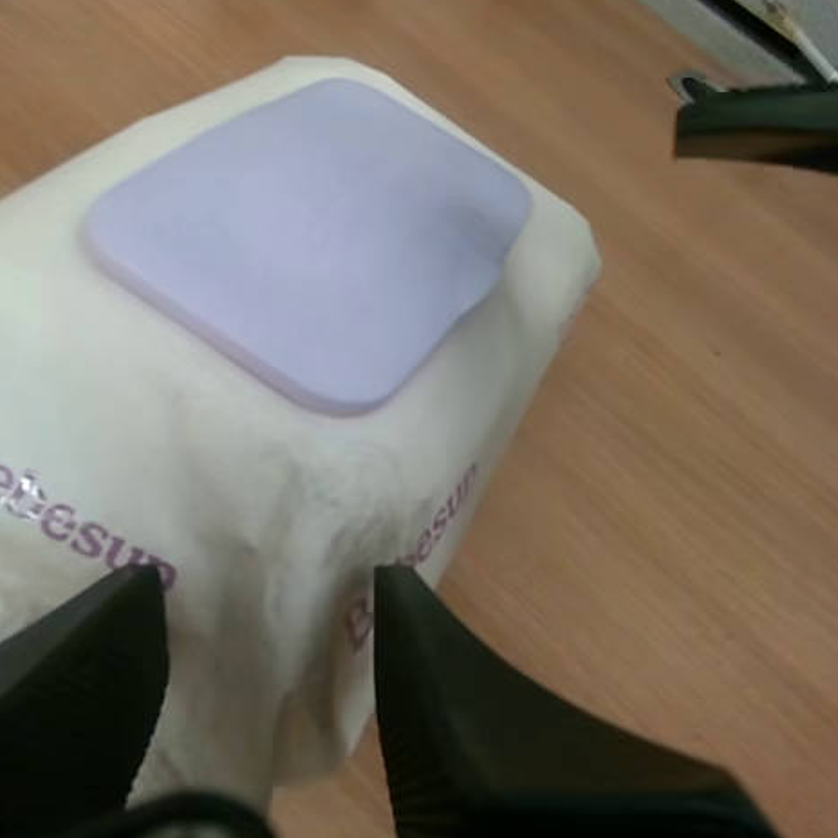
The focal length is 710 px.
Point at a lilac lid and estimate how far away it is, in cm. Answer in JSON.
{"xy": [311, 239], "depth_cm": 14.5}
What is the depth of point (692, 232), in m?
0.391
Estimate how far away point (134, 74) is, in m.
0.285
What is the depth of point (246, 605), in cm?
11.2
